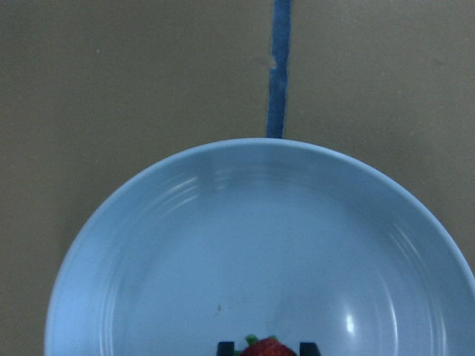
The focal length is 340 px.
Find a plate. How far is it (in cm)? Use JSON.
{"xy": [284, 239], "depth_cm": 17.0}
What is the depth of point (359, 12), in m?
0.171
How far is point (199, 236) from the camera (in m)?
0.173
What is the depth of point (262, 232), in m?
0.171
